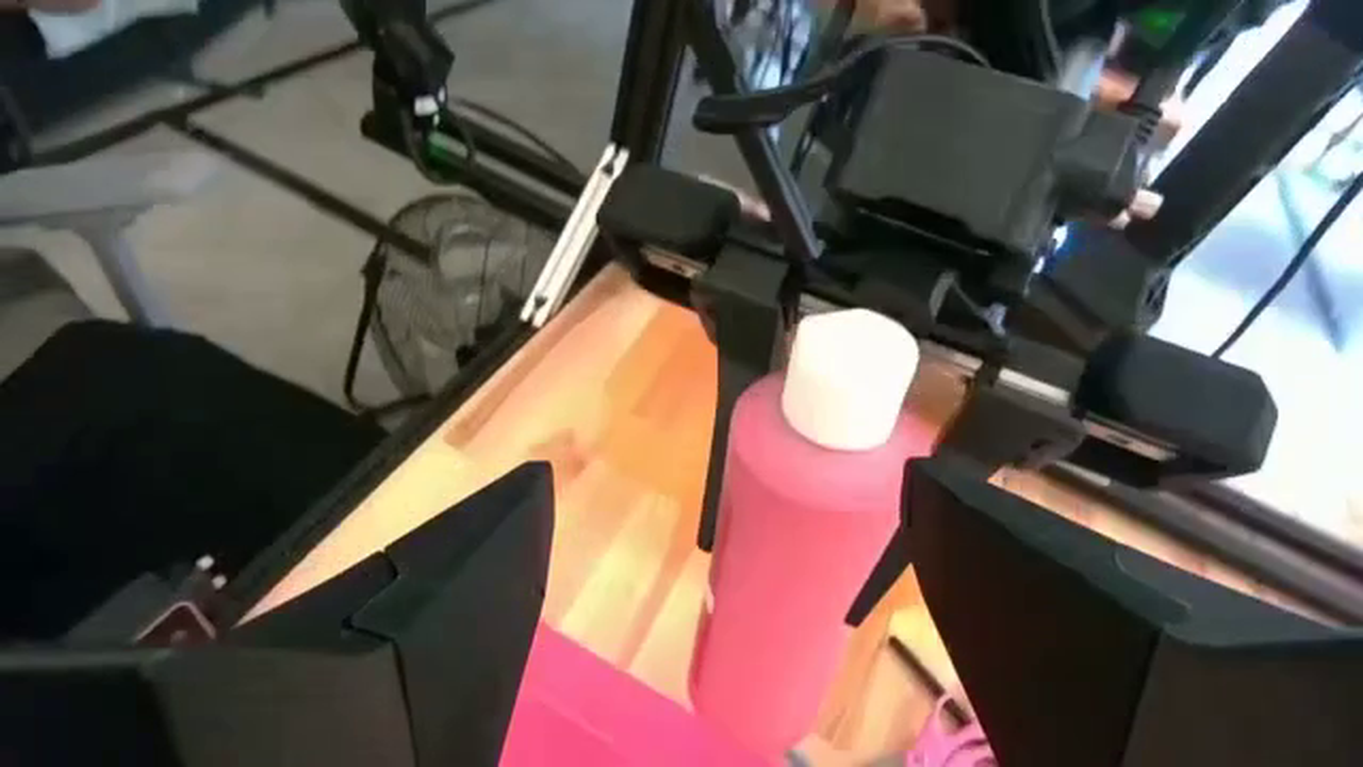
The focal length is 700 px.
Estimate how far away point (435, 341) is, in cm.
126.2
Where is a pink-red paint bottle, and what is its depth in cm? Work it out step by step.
Pixel: (825, 435)
Edges: (722, 493), (875, 557)
Size in the image = sqrt((875 - 722)^2 + (557 - 493)^2) = 166 px
Actual size: about 3.9 cm
Distance = focal length * actual size / size in the image = 700 * 3.9 / 166 = 16.4 cm
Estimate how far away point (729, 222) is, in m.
0.207
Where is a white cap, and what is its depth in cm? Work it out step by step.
Pixel: (855, 352)
Edges: (831, 448), (866, 310)
Size in the image = sqrt((866 - 831)^2 + (448 - 310)^2) = 142 px
Actual size: about 3.3 cm
Distance = focal length * actual size / size in the image = 700 * 3.3 / 142 = 16.3 cm
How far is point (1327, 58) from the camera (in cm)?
35.7
